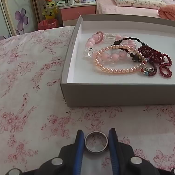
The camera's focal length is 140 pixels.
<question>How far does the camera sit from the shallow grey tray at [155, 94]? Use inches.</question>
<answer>Around 5.1 inches</answer>
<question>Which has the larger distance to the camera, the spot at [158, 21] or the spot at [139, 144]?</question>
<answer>The spot at [158, 21]</answer>
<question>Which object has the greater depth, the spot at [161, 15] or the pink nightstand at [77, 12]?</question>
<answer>The pink nightstand at [77, 12]</answer>
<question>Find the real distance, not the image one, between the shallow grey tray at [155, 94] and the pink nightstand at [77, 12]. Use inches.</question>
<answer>Around 71.6 inches</answer>
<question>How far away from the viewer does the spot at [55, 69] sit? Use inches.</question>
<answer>Around 8.0 inches</answer>
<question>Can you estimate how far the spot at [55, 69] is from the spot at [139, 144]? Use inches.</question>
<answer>Around 5.9 inches</answer>
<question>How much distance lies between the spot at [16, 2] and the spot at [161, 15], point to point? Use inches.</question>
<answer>Around 62.3 inches</answer>
